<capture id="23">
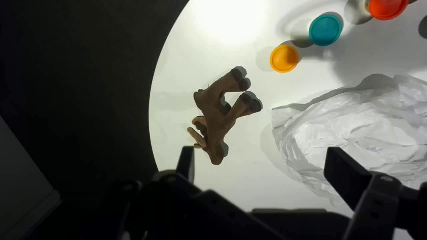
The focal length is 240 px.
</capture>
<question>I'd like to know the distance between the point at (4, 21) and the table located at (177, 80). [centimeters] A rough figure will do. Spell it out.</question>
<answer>one hundred sixty-six centimetres</answer>
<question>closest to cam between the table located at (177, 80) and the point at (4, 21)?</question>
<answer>the table located at (177, 80)</answer>
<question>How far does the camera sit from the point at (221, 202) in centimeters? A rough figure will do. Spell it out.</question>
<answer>nine centimetres</answer>
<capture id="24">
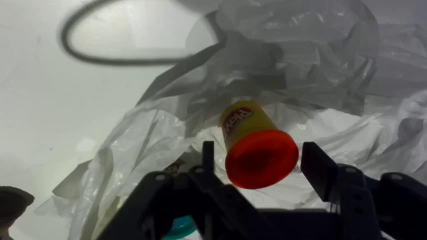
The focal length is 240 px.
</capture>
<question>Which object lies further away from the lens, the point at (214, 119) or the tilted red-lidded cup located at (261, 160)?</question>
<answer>the point at (214, 119)</answer>
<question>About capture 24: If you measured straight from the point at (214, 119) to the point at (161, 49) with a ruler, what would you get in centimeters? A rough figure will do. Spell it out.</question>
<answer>seven centimetres</answer>
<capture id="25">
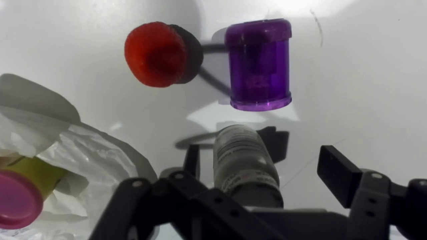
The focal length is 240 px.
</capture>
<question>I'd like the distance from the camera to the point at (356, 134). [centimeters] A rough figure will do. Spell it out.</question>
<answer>twenty-three centimetres</answer>
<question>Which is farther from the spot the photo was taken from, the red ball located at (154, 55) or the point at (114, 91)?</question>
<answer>the point at (114, 91)</answer>
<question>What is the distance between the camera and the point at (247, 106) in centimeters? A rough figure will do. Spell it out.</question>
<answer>seventeen centimetres</answer>
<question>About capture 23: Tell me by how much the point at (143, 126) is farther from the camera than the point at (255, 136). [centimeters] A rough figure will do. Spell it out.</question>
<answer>one hundred eight centimetres</answer>
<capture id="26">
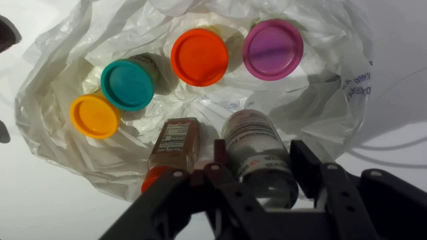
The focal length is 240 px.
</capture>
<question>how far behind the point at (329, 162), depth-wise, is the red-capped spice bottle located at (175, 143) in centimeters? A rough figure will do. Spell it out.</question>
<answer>thirteen centimetres</answer>
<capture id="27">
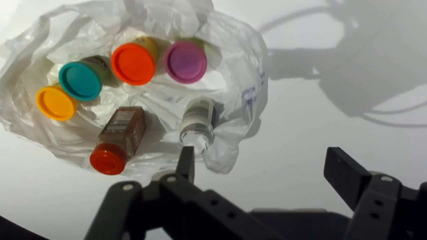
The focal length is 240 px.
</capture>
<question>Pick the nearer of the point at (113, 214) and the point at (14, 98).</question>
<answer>the point at (113, 214)</answer>
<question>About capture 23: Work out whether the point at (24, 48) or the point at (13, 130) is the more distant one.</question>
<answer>the point at (13, 130)</answer>
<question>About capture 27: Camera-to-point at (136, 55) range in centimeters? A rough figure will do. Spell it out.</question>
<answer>twenty-nine centimetres</answer>
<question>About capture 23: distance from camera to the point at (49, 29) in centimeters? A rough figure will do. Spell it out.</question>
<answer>one hundred fifty centimetres</answer>
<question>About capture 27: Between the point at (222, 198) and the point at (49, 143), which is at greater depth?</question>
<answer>the point at (49, 143)</answer>
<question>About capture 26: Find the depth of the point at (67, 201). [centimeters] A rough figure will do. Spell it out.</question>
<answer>forty-two centimetres</answer>
